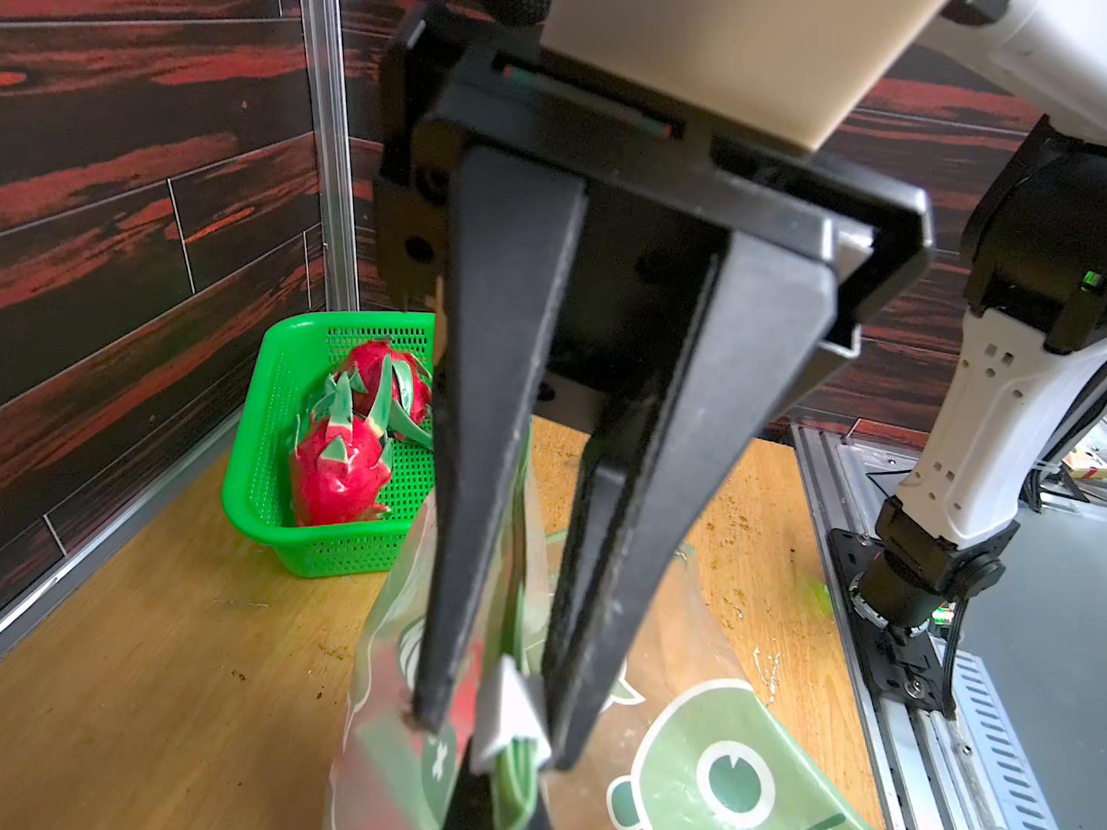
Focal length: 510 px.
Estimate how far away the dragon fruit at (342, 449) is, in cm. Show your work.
Actual size: about 9.6 cm
Opposite edges: (292, 453), (392, 446)
Size in the image = sqrt((392 - 292)^2 + (453 - 446)^2) = 100 px
Depth = focal length * actual size / size in the image = 510 * 9.6 / 100 = 49.0 cm
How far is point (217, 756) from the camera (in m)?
0.377
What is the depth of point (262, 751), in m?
0.383
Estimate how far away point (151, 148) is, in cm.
46.6
